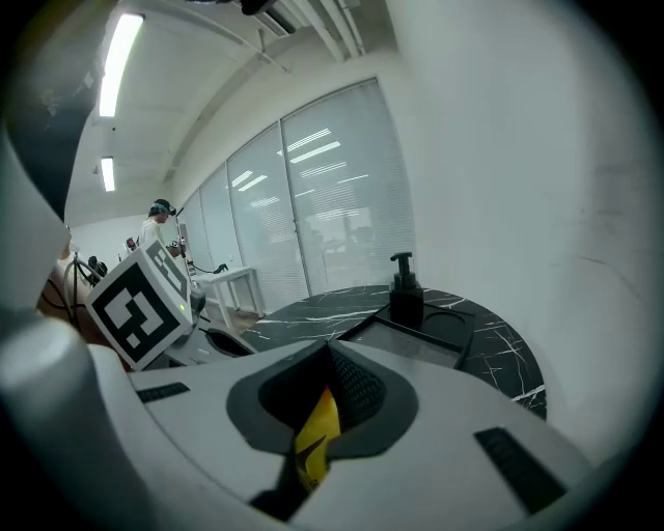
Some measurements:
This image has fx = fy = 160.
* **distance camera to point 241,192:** 180.4 centimetres
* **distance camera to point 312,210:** 145.4 centimetres
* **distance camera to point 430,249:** 107.2 centimetres
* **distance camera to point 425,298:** 50.8 centimetres
